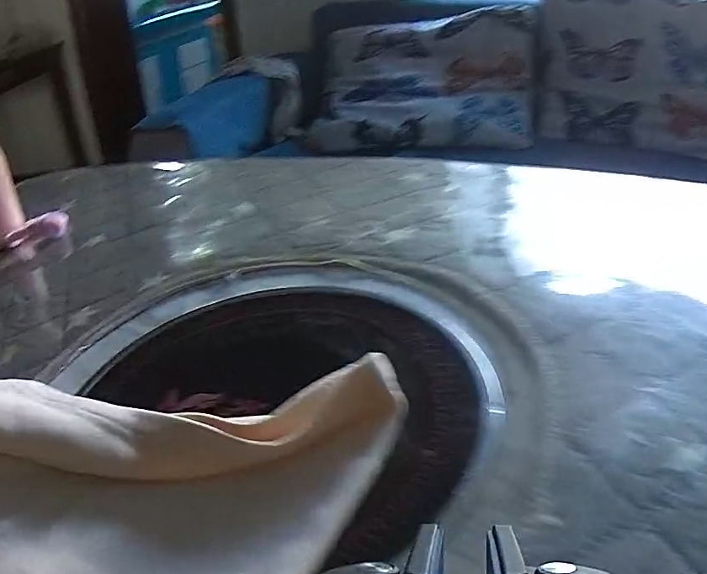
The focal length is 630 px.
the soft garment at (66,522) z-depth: 255 millimetres
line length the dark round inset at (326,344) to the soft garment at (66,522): 171 millimetres
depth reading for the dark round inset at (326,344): 353 millimetres
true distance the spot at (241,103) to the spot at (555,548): 1615 millimetres
